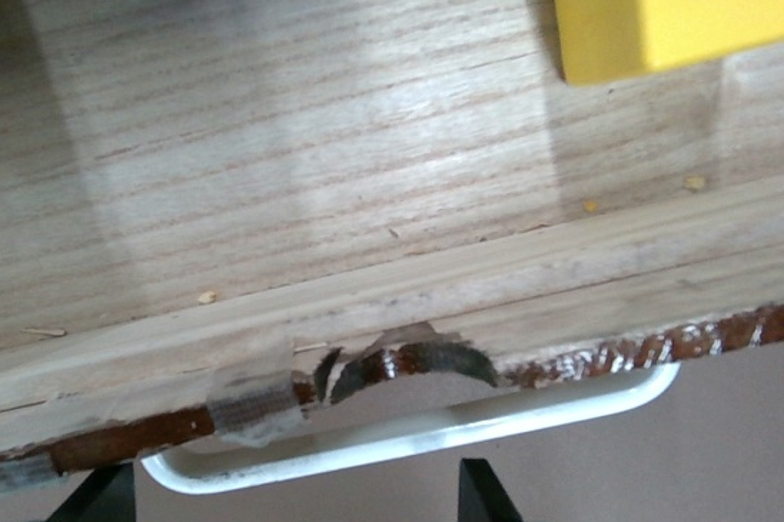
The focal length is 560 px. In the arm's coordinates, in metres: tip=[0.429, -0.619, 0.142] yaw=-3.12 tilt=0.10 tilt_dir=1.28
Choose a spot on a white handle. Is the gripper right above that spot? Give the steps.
White handle: at (180, 471)
Spot straight below the gripper: (298, 473)
Offset right in the image ≈ -0.037 m
Offset up in the image ≈ 0.000 m
Image right, in the arm's axes = (cos(yaw), sin(yaw)) = (cos(-3.12), sin(-3.12)) = (-1.000, -0.022)
Image up, in the arm's axes = (-sin(yaw), cos(yaw)) = (0.022, -1.000)
Move = offset right × image right + offset up × image up = -0.037 × (-1.000, -0.022) + 0.000 × (0.022, -1.000) = (0.037, 0.001) m
Target = tip + move = (0.429, -0.619) + (0.037, 0.001) = (0.466, -0.618) m
Length of the move = √(0.037² + 0.001²) = 0.037 m
Lined up (within 0.02 m)? 0.037 ≥ 0.02, so no
